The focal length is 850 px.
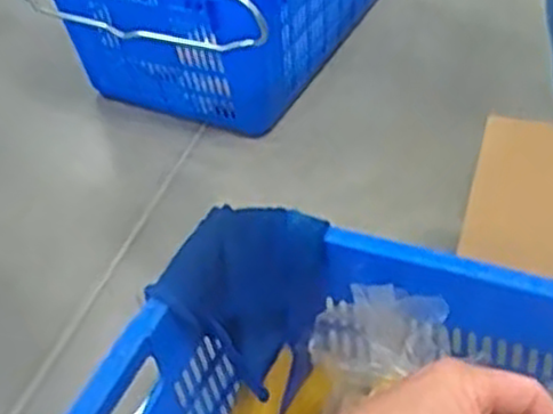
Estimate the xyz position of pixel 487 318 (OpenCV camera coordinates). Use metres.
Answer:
(0.185, 0.097, 0.742)

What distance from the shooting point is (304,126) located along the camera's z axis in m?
1.349

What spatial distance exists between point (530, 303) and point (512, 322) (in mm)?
30

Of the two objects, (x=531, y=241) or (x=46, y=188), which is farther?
(x=46, y=188)

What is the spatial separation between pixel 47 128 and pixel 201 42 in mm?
421

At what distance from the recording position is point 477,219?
0.852 metres

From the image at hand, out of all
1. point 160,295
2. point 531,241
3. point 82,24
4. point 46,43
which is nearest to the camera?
point 160,295

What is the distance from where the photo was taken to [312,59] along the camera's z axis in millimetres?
1408

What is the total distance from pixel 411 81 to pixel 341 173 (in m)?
0.253

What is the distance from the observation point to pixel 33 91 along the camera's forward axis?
1.501m

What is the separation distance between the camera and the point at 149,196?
1269mm

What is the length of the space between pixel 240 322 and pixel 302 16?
662mm

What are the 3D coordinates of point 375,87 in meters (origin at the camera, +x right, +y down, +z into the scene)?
(0.168, -0.204, 1.419)

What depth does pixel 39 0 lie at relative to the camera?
1.304 metres

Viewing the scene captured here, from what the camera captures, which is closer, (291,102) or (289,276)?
(289,276)

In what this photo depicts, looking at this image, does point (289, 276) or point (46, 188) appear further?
point (46, 188)

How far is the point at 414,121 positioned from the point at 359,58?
17.5cm

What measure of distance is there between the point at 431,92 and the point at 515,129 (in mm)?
515

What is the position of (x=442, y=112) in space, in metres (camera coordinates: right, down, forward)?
(0.274, -0.157, 1.378)

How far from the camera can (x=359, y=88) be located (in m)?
1.415

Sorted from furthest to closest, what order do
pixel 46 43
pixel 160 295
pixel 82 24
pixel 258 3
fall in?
pixel 46 43, pixel 82 24, pixel 258 3, pixel 160 295

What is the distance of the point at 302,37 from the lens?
52.17 inches

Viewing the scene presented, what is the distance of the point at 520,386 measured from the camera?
400mm
